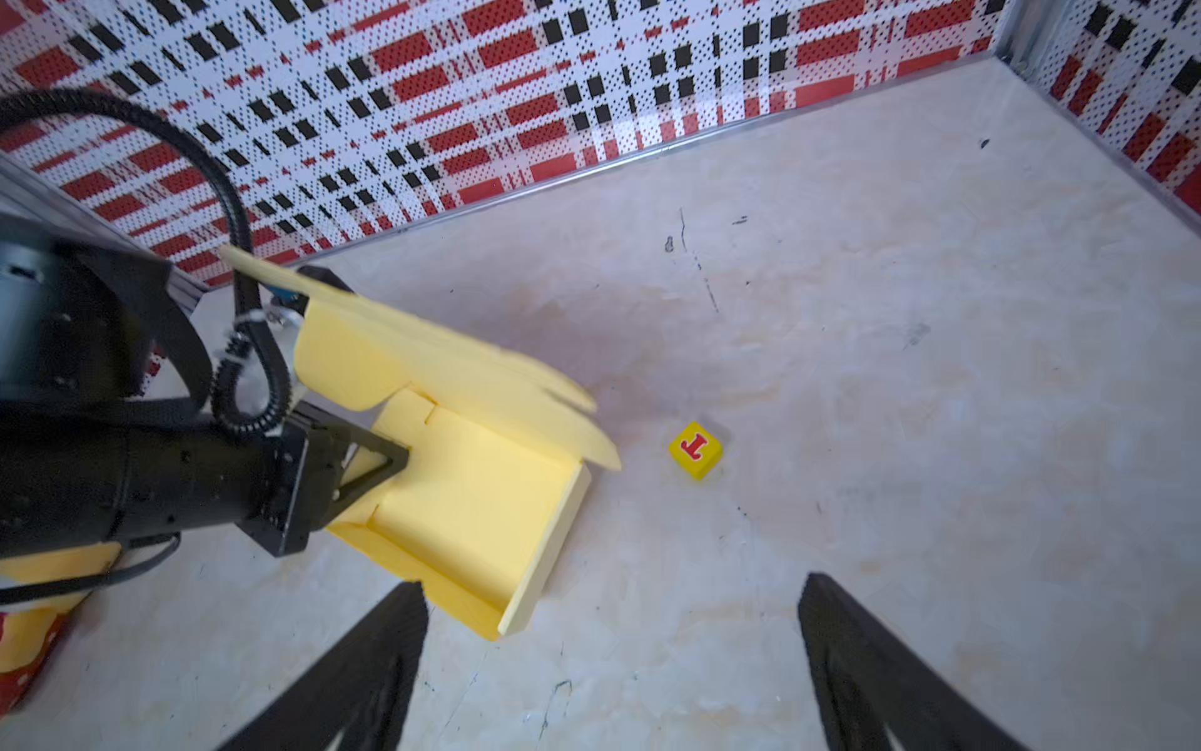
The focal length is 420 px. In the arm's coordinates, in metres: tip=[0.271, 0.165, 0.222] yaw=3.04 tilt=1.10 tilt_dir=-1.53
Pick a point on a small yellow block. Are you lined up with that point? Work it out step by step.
Small yellow block: at (694, 447)
Going straight down, the gripper lands at: (698, 655)
Error right in the image ≈ 0.016 m
Error up in the image ≈ 0.119 m
Image right, in the arm's axes = (cos(yaw), sin(yaw)) = (cos(3.04), sin(3.04)) = (-0.995, 0.101)
Image up, in the arm's axes = (-sin(yaw), cos(yaw)) = (-0.101, -0.995)
Move = error right · image right + error up · image up = 0.016 · (-0.995, 0.101) + 0.119 · (-0.101, -0.995) = (-0.028, -0.117) m
New position = tip + move = (0.271, 0.165) + (-0.028, -0.117) = (0.243, 0.048) m
Length of the move = √((-0.028)² + (-0.117)²) = 0.120 m
Lined up (within 0.02 m)? 0.120 ≥ 0.02, so no
